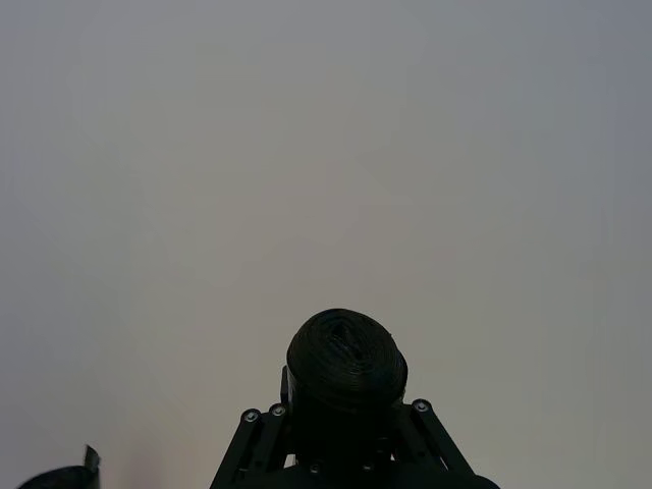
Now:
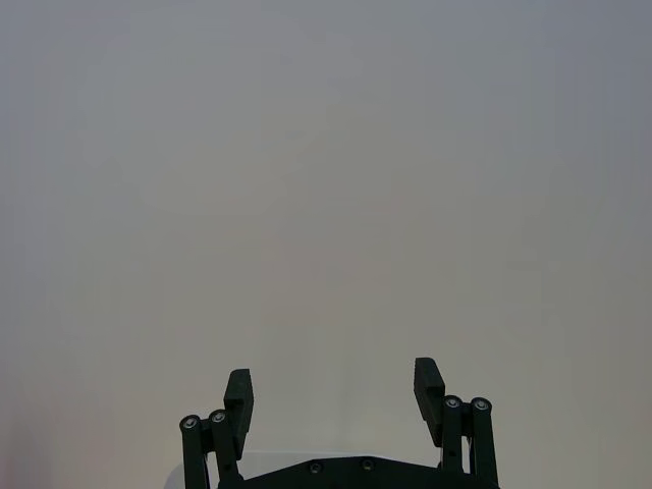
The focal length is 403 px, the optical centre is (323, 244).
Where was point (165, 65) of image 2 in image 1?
[275, 120]
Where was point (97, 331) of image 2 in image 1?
[210, 364]
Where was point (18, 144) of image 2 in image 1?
[148, 196]
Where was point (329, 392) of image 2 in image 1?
hidden
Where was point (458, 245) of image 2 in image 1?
[567, 283]
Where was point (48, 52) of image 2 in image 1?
[175, 115]
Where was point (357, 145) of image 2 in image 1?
[458, 185]
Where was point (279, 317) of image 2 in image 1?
hidden
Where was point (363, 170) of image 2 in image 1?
[464, 210]
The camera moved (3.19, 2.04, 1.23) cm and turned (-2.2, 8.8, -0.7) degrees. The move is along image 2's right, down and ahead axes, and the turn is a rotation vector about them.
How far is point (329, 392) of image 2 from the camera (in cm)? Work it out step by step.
In image 1: hidden, so can't triangulate
Depth: about 36.3 cm
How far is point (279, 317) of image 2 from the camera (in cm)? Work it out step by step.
In image 1: hidden, so can't triangulate
Depth: about 34.5 cm
